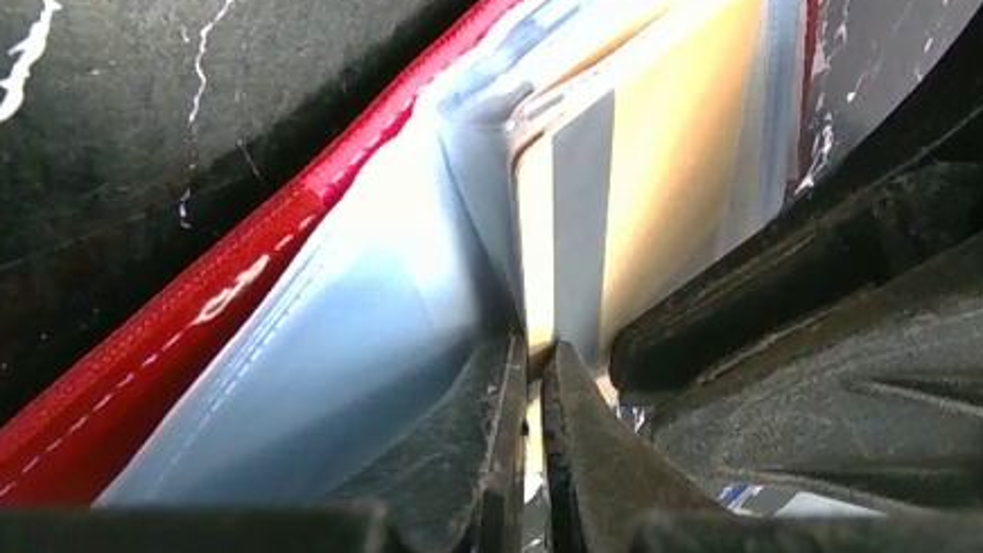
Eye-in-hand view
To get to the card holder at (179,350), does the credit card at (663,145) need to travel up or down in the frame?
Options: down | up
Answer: down
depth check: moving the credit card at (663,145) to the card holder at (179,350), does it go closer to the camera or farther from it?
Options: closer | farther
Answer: closer
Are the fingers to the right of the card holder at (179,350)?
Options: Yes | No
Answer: Yes
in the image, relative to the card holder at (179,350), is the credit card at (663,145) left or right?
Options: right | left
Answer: right
